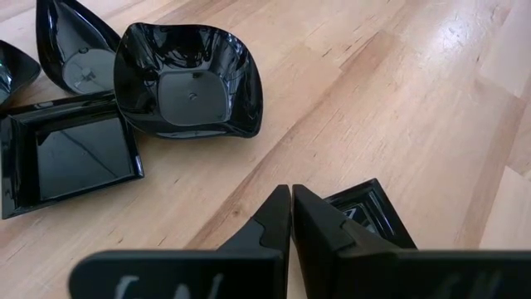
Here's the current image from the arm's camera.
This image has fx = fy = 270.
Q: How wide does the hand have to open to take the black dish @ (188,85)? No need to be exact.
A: My estimate is 86 mm.
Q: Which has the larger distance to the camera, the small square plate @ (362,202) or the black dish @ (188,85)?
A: The black dish sits farther back.
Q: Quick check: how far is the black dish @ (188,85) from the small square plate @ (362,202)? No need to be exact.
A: Roughly 136 mm in a straight line.
